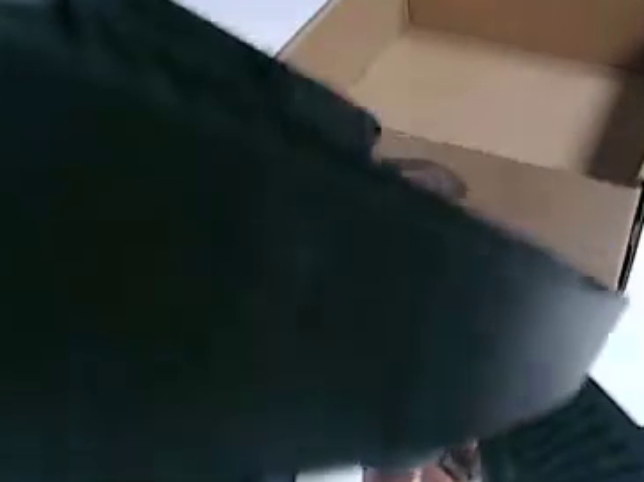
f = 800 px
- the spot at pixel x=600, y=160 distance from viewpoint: 33.1 centimetres.
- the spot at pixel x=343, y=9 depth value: 35.0 centimetres.
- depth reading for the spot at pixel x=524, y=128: 35.0 centimetres.
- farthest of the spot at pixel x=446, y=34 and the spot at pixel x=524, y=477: The spot at pixel x=446, y=34.
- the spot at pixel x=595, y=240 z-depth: 26.5 centimetres.
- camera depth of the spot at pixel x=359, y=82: 38.4 centimetres.
